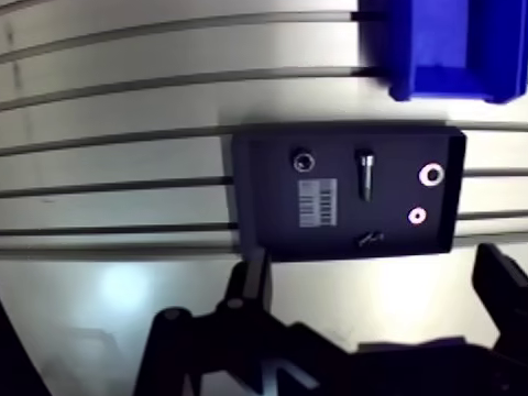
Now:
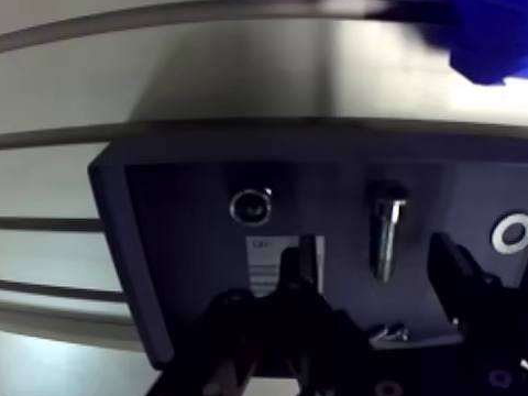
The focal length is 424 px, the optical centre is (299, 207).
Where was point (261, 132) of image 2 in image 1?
[307, 127]
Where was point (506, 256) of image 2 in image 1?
[431, 187]
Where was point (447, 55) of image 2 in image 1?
[387, 89]
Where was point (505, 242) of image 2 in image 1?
[429, 179]
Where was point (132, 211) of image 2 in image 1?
[249, 164]
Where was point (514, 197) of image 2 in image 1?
[429, 153]
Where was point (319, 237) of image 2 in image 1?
[334, 179]
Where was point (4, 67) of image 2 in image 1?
[168, 95]
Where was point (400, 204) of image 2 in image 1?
[371, 157]
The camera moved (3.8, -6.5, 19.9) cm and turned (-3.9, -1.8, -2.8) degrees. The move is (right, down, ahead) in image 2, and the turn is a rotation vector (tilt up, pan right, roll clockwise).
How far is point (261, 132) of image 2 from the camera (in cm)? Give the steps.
In image 1: (307, 127)
Lens distortion: small
Corrected for the turn = (307, 127) rotated by (3.9, 1.8, 2.8) degrees = (325, 97)
Parallax in x = 325 - 261 = 64 px
Pixels from centre = 325 - 299 = 26 px
Depth = (focal length * move right - pixels from centre * move ahead) / parallax = (424 * 3.8 - 26 * 19.9) / 64 = (1611.2 - 517.4) / 64 = 1093.8 / 64 = 17.1 cm
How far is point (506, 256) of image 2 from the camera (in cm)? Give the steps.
In image 1: (431, 187)
Lens distortion: too large to triangulate
Depth: about 19.8 cm
